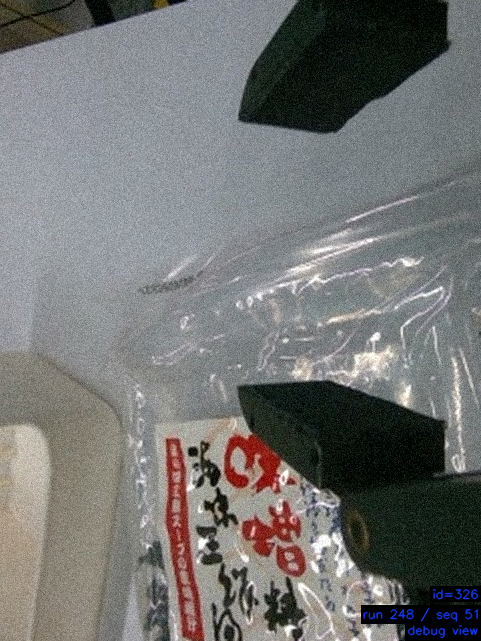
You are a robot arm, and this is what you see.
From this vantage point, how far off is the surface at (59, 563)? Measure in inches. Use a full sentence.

The surface at (59, 563) appears at a camera distance of 8.8 inches.

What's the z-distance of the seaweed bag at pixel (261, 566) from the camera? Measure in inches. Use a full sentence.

In camera coordinates, the seaweed bag at pixel (261, 566) has a depth of 6.1 inches.

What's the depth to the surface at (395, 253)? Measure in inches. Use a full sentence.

From the look of it, the surface at (395, 253) is 5.8 inches from the camera.

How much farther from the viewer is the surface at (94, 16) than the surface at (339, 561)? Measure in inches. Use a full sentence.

From the camera, the surface at (94, 16) is more distant than the surface at (339, 561) by 37.6 inches.

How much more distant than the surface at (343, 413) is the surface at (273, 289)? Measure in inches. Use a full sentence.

The extra depth of the surface at (273, 289) over the surface at (343, 413) is 4.1 inches.

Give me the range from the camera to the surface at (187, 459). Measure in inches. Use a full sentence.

The camera sees the surface at (187, 459) at a depth of 7.1 inches.

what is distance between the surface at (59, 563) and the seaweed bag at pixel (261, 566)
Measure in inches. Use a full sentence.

The segment joining the surface at (59, 563) and the seaweed bag at pixel (261, 566) has a length of 4.9 inches.

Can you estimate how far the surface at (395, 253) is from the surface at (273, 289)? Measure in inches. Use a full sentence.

Measured point to point, the surface at (273, 289) and the surface at (395, 253) are 2.1 inches apart.

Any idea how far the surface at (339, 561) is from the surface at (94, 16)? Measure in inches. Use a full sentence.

The distance of the surface at (339, 561) from the surface at (94, 16) is about 53.6 inches.

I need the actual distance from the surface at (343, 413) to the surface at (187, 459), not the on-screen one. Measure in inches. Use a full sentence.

The surface at (343, 413) and the surface at (187, 459) are 4.6 inches apart.

